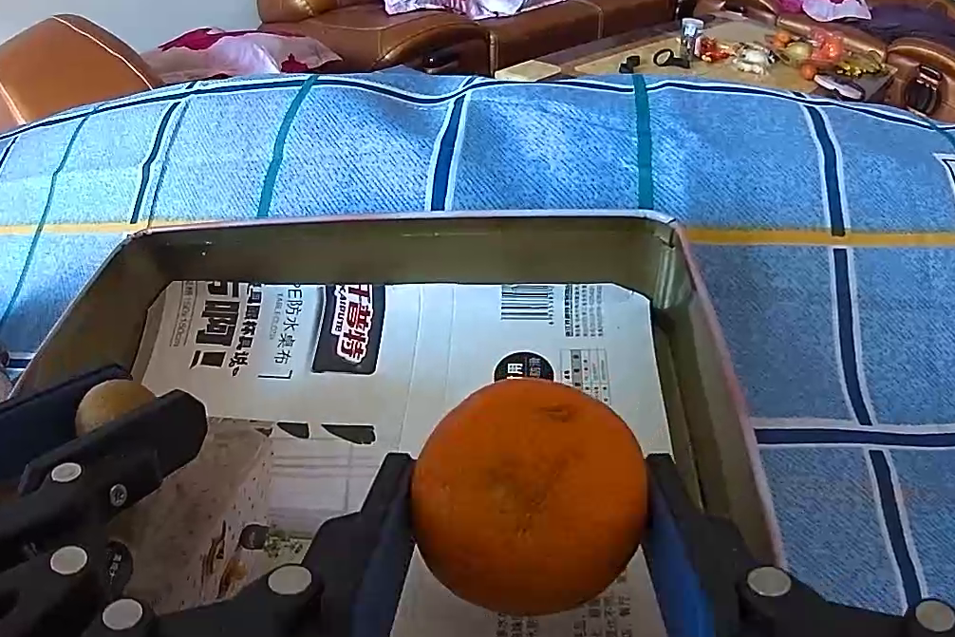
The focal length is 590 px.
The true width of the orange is 44mm.
